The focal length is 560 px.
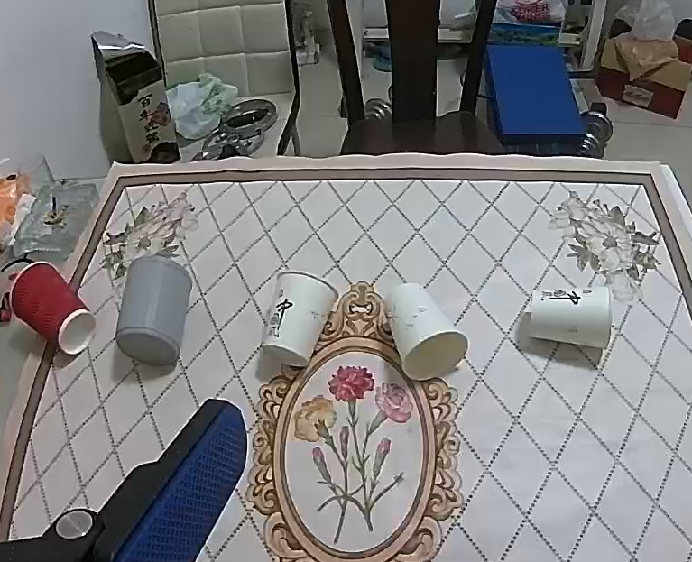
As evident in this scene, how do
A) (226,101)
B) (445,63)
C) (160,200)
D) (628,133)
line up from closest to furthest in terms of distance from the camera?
(160,200), (226,101), (628,133), (445,63)

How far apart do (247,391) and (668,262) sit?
0.551 metres

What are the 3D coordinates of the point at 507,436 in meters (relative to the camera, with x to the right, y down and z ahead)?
(0.158, 0.160, 0.534)

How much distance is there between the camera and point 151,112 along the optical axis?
1.217 meters

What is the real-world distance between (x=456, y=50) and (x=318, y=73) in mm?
613

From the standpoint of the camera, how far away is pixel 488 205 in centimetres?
73.7

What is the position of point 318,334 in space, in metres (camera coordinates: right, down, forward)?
(-0.031, 0.057, 0.603)

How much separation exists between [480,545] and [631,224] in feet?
1.568

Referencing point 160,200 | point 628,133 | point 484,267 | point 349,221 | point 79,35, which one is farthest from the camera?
point 628,133

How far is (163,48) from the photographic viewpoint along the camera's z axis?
1440 mm

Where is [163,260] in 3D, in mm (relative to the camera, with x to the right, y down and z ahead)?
(-216, -21, 632)

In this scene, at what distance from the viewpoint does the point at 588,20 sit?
195.2 centimetres

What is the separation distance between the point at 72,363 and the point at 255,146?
0.832 meters

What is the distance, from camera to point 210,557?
1.611 ft

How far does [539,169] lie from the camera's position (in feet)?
2.529

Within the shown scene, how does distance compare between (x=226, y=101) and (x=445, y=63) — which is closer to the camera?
(x=226, y=101)

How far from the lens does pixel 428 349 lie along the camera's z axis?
0.551 m

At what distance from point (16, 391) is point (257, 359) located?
13.68 inches

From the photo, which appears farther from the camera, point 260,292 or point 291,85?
point 291,85

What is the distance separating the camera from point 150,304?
60.0cm

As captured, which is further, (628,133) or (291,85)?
(628,133)

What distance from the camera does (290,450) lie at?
0.555 meters

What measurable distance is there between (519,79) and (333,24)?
2.658 feet
